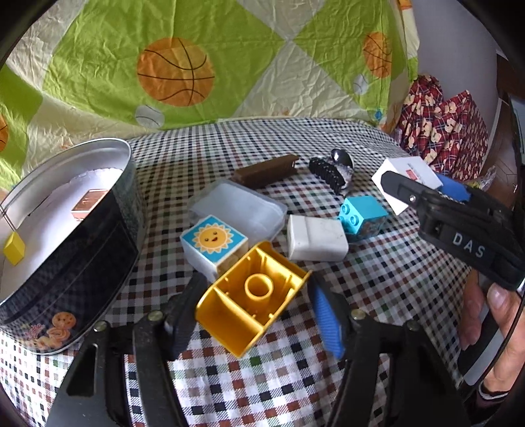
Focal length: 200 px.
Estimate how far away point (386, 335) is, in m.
0.060
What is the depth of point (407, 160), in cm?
13.7
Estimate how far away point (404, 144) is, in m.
0.562
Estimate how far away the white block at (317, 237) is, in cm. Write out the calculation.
Physical size: about 3.7 cm
Endpoints: (317, 261), (318, 217)
Apparent size = sqrt((318 - 317)^2 + (261 - 217)^2) = 44 px
Distance from the camera = focal length * physical size / apparent size = 200 * 3.7 / 44 = 16.8 cm
